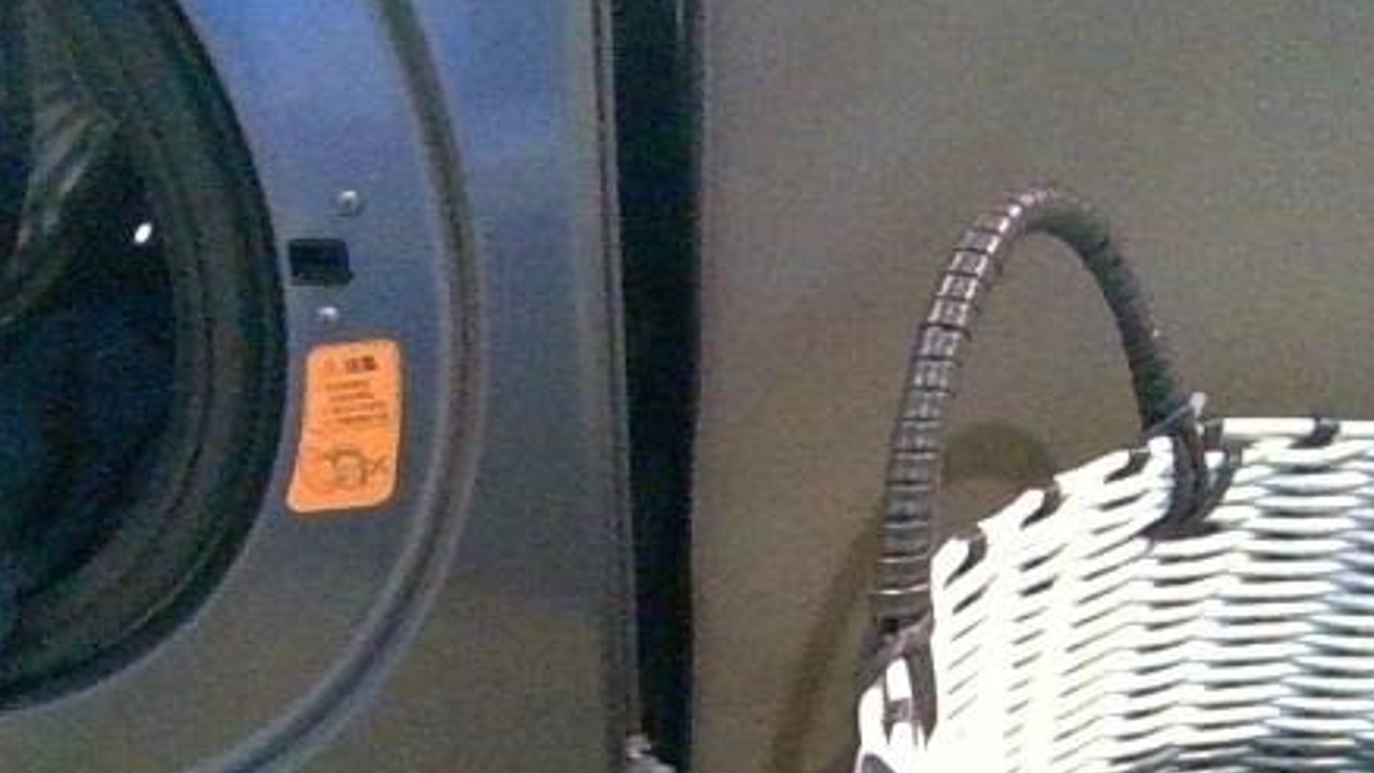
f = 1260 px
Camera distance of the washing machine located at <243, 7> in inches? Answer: Approximately 13.6 inches
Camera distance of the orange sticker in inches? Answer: Approximately 16.6 inches
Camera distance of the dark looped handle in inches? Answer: Approximately 10.4 inches
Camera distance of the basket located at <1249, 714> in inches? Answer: Approximately 16.9 inches
